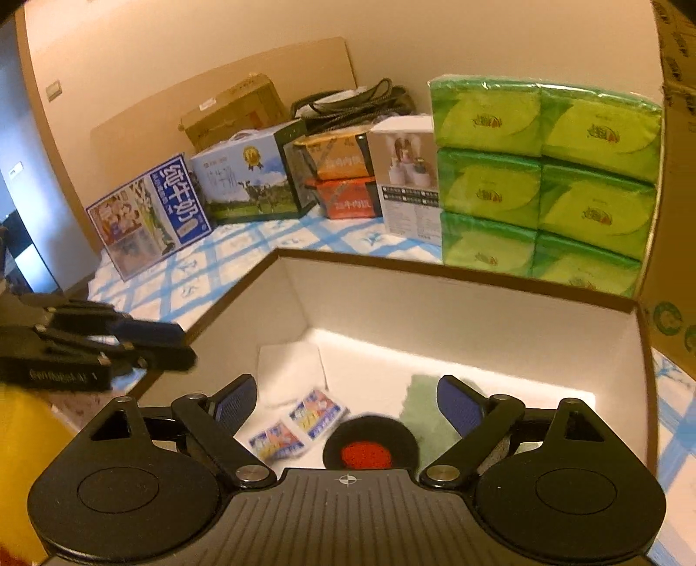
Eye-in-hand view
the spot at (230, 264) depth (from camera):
603 mm
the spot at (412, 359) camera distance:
325 mm
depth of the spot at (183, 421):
81 mm
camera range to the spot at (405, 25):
915 mm
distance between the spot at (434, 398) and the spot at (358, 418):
73 mm
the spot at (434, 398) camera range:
281 mm
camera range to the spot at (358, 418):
265 mm
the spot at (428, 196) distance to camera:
439 mm
